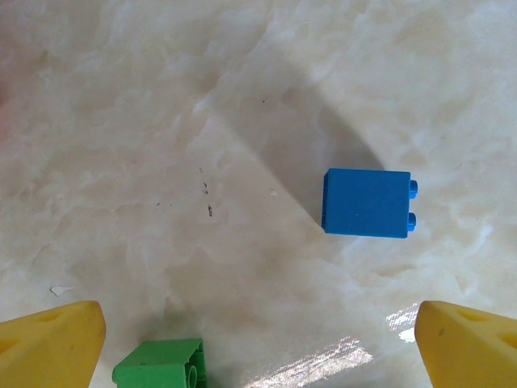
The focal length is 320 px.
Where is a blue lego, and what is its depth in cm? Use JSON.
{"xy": [365, 201], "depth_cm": 15.1}
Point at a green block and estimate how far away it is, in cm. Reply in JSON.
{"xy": [158, 364], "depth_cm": 16.4}
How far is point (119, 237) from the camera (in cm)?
20.1
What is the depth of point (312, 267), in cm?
18.5
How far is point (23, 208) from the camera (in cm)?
21.0
